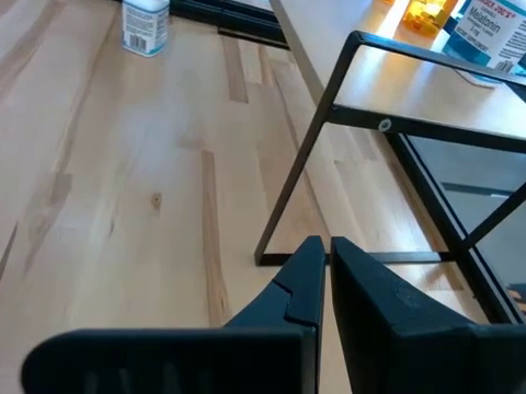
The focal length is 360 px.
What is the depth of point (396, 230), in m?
0.350
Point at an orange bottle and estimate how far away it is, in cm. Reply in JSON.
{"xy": [427, 25], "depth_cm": 32.7}
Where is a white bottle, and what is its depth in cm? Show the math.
Position in the image: (145, 16)
Edge pixels: (123, 28), (167, 28)
Span in pixels = 167 - 123 = 44 px
Real span ≈ 4.7 cm
Depth = focal length × real span / span in pixels = 360 × 4.7 / 44 = 38.5 cm
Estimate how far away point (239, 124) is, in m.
0.387
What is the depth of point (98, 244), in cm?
24.0
